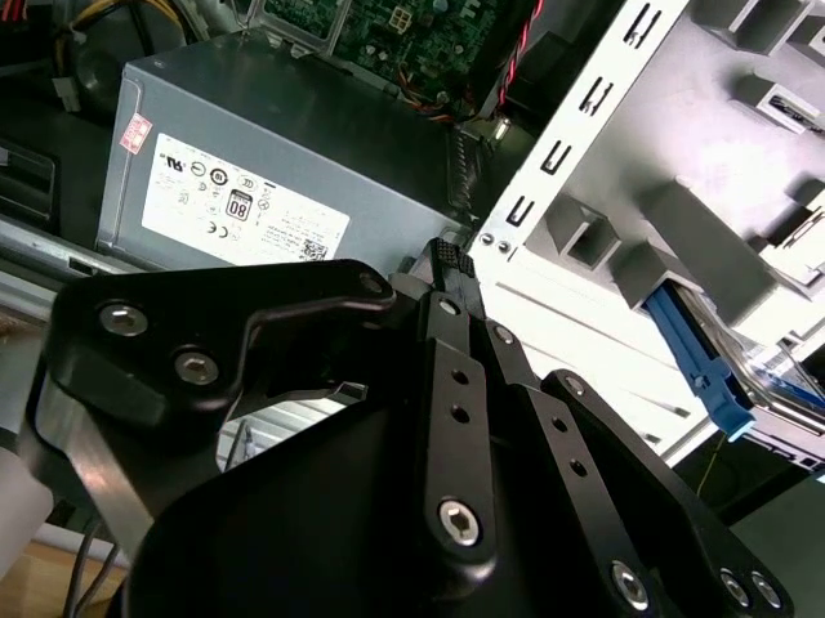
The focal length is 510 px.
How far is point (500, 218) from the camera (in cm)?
18.4
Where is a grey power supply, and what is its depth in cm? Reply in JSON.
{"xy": [255, 155], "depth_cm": 19.2}
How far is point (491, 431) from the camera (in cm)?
10.6
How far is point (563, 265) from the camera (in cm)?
38.5
